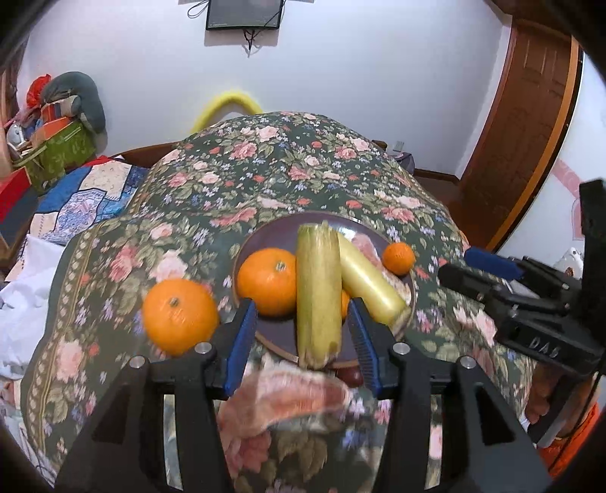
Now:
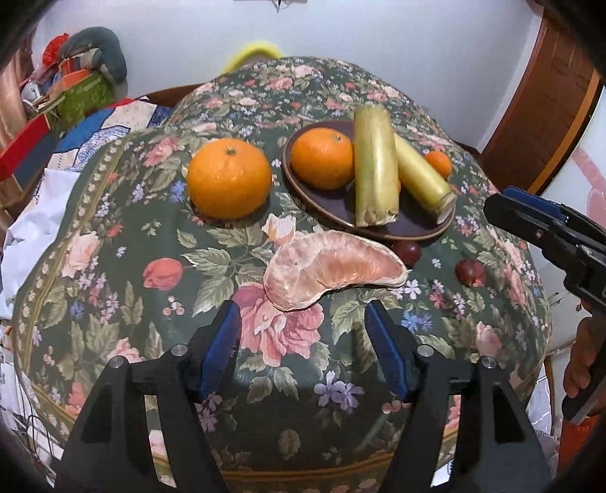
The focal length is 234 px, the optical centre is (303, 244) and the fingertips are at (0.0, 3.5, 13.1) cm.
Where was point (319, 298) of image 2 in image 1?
[265, 429]
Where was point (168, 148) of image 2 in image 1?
[128, 261]
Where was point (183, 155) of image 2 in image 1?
[142, 275]
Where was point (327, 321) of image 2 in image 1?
[274, 445]
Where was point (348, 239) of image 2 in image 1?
[289, 380]
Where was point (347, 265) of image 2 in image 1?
[288, 403]
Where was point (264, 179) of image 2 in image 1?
[208, 322]
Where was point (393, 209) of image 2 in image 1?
[334, 347]
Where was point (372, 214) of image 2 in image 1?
[311, 358]
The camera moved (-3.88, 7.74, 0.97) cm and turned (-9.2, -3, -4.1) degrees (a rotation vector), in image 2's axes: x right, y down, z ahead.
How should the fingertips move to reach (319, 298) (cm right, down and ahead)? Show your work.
Same point in image 1: (265, 429)
Lens distortion: too large to triangulate
Depth ≈ 14.4 cm
Right of the camera = (x - centre x) * depth / focal length = (319 - 303) * 14.4 / 234 = 1.0 cm
Down from the camera = (y - centre y) * depth / focal length = (298 - 244) * 14.4 / 234 = 3.3 cm
Offset = (right, down, depth) - fingertips = (1.0, 3.3, 14.4) - (0.0, 3.5, 13.1) = (1.0, -0.2, 1.3) cm
If I closed now, would that point be between the fingertips? maybe
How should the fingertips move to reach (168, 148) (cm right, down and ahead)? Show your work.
Same point in image 1: (128, 261)
Lens distortion: too large to triangulate
Depth ≈ 21.2 cm
Right of the camera ≈ -15.0 cm
Down from the camera ≈ -10.6 cm
Offset = (right, down, depth) - fingertips = (-15.0, -10.6, 21.2) - (0.0, 3.5, 13.1) = (-15.0, -14.1, 8.1) cm
If I closed now, would that point be between the fingertips? no
